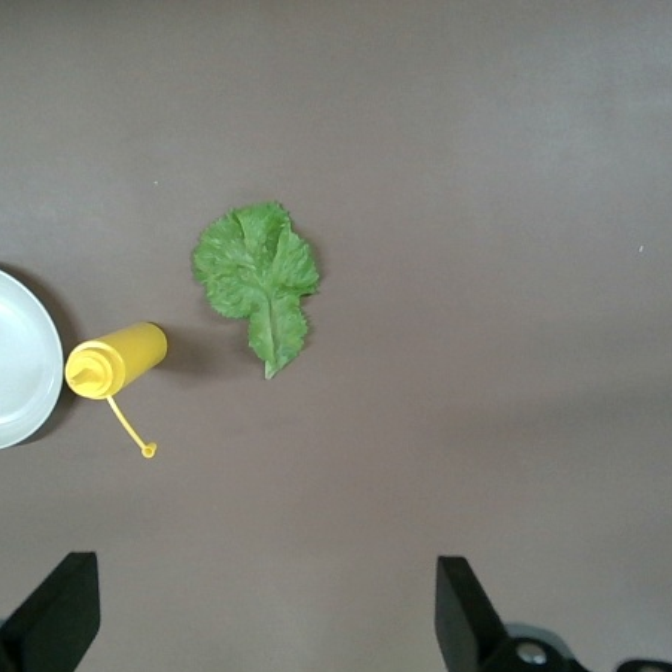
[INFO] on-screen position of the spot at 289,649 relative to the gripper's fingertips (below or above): Below.
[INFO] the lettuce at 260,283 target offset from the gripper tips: Left by 4 centimeters, then up by 9 centimeters, then forward by 42 centimeters.
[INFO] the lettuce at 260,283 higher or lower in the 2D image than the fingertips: Higher.
